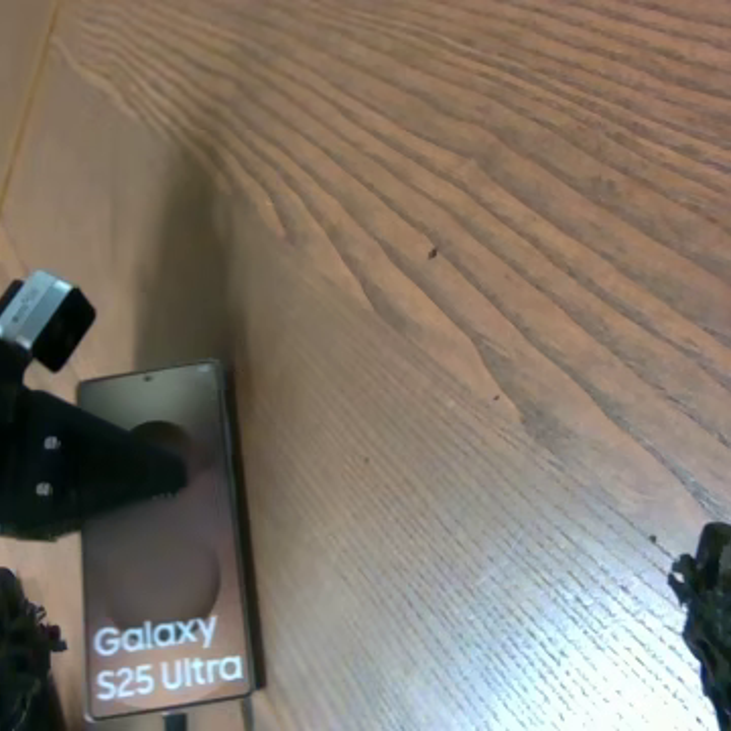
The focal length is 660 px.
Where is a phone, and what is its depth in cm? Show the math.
Location: (167, 595)
Edges: (81, 544), (239, 535)
Size in pixels = √((239 − 81)² + (544 − 535)²) = 158 px
Physical size ≈ 7.8 cm
Depth = focal length × physical size / size in pixels = 660 × 7.8 / 158 = 32.6 cm
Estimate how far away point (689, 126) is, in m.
0.185
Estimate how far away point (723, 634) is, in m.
0.077
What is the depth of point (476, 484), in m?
0.225
